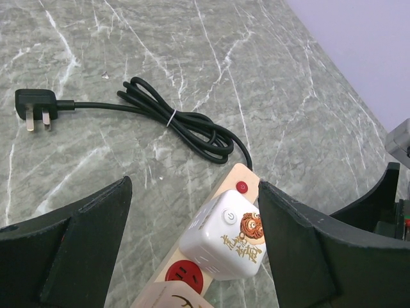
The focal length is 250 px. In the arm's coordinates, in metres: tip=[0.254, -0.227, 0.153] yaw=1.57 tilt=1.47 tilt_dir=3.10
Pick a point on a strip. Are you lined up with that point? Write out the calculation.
Strip: at (240, 176)
Where the gripper would land if it went straight down: (141, 240)
Error right in the picture ≈ 0.103 m
Error up in the picture ≈ 0.083 m
Picture right, in the arm's axes = (cos(yaw), sin(yaw)) = (cos(1.57), sin(1.57)) = (0.001, 1.000)
Picture up, in the arm's axes = (-sin(yaw), cos(yaw)) = (-1.000, 0.001)
Move = error right × picture right + error up × picture up = 0.103 × (0.001, 1.000) + 0.083 × (-1.000, 0.001) = (-0.083, 0.103) m
Goal = tip + move = (0.254, -0.227) + (-0.083, 0.103) = (0.171, -0.124) m
Distance to move = √((-0.083)² + 0.103²) = 0.132 m
Lined up (within 0.02 m)? 0.132 ≥ 0.02, so no
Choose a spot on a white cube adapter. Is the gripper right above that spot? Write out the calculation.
White cube adapter: at (223, 238)
Where the gripper would land if it went straight down: (141, 240)
Error right in the picture ≈ 0.046 m
Error up in the picture ≈ -0.014 m
Picture right, in the arm's axes = (cos(yaw), sin(yaw)) = (cos(1.57), sin(1.57)) = (0.001, 1.000)
Picture up, in the arm's axes = (-sin(yaw), cos(yaw)) = (-1.000, 0.001)
Move = error right × picture right + error up × picture up = 0.046 × (0.001, 1.000) + (-0.014) × (-1.000, 0.001) = (0.014, 0.046) m
Goal = tip + move = (0.254, -0.227) + (0.014, 0.046) = (0.268, -0.181) m
Distance to move = √(0.014² + 0.046²) = 0.048 m
Lined up (within 0.02 m)? 0.048 ≥ 0.02, so no
